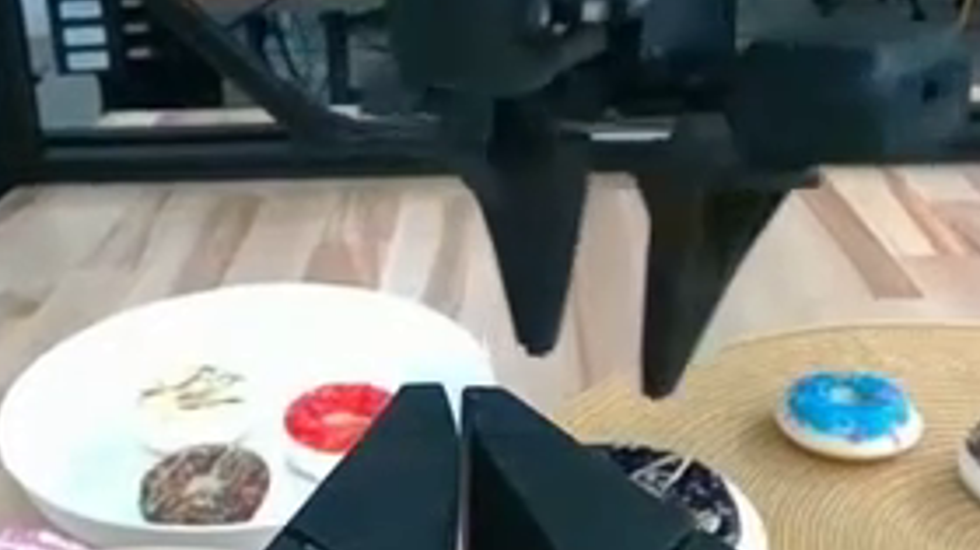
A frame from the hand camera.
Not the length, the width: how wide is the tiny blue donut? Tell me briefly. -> 5.0cm
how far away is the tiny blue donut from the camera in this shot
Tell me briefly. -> I'd say 42.2cm.
